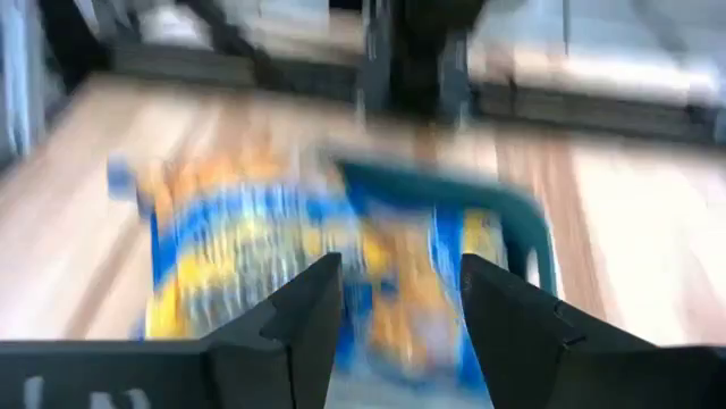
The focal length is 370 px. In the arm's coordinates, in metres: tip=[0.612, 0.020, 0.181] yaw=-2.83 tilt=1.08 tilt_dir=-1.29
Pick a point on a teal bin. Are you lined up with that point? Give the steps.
Teal bin: pixel (516, 222)
Going straight down, the gripper lands at: (381, 364)
Gap right in the picture ≈ 0.095 m
Gap up in the picture ≈ 0.097 m
Picture right, in the arm's axes = (cos(yaw), sin(yaw)) = (cos(-2.83), sin(-2.83)) = (-0.952, -0.307)
Picture up, in the arm's axes = (-sin(yaw), cos(yaw)) = (0.307, -0.952)
Move = gap right × picture right + gap up × picture up = 0.095 × (-0.952, -0.307) + 0.097 × (0.307, -0.952) = (-0.061, -0.122) m
Target = tip + move = (0.612, 0.020) + (-0.061, -0.122) = (0.551, -0.102) m
Distance to move = √((-0.061)² + (-0.122)²) = 0.136 m
Lined up (within 0.02 m)? 0.136 ≥ 0.02, so no
